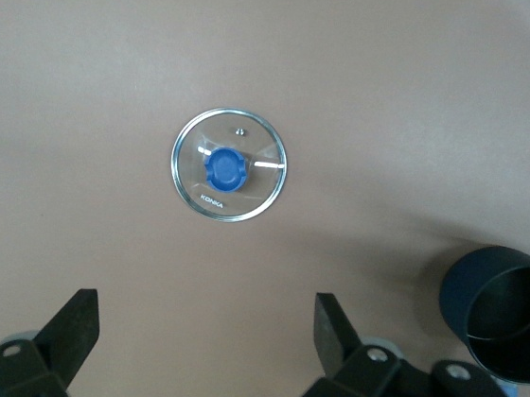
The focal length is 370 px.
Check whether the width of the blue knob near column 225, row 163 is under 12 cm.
Yes.

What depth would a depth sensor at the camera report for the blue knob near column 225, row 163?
50.2 cm.

